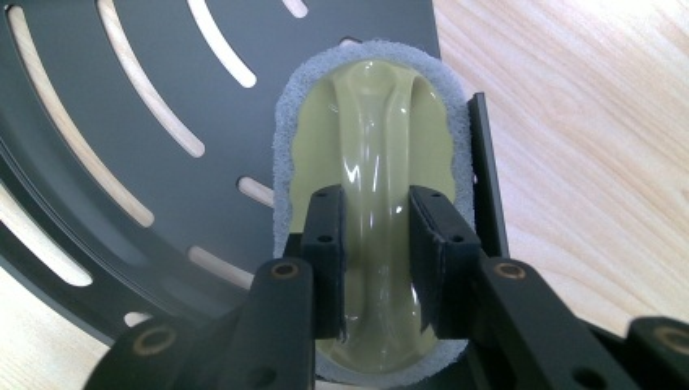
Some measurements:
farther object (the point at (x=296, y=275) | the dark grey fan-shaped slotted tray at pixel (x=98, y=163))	The dark grey fan-shaped slotted tray at pixel (x=98, y=163)
